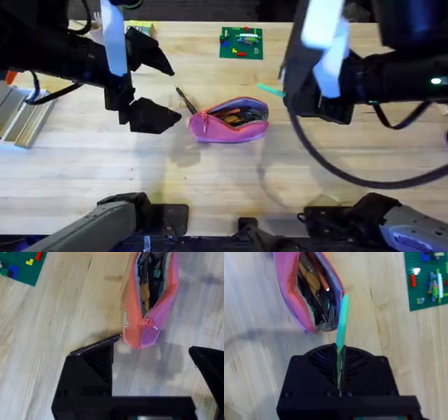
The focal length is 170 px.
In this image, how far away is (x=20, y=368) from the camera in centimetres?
42.8

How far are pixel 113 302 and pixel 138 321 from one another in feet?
0.41

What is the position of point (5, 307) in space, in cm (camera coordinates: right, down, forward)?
(-27.7, -7.4, 44.3)

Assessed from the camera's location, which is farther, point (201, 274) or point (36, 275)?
point (36, 275)

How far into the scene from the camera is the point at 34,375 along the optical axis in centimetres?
42.3

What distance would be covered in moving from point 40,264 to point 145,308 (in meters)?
0.29

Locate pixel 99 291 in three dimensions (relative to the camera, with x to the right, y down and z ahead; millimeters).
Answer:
(-32, -112, 424)

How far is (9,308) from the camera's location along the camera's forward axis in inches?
17.40

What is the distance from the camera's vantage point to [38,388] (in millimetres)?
420

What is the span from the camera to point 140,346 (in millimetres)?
368

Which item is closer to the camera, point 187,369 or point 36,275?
point 187,369

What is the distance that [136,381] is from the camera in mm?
399

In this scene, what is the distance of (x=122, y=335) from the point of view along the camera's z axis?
404mm

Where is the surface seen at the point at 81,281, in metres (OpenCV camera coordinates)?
(-0.077, -0.135, 0.430)

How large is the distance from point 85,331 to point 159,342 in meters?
0.18

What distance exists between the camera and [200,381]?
0.39 m

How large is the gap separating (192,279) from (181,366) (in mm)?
208

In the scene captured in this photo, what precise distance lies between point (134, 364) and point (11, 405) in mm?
320

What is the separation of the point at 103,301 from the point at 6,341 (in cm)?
26.8

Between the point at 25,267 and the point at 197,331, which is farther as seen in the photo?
the point at 25,267

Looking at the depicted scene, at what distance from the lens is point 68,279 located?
0.43 m
